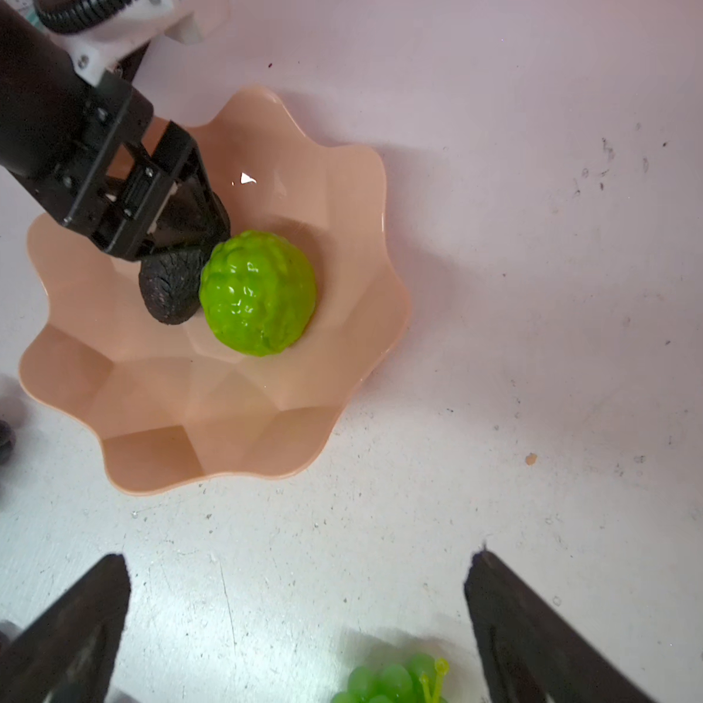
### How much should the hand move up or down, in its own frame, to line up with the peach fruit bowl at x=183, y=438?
down by 3.0 in

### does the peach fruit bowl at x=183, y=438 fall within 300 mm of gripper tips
yep

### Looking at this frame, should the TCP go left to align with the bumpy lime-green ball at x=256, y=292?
yep

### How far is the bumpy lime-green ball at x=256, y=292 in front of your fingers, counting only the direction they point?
6.2 in

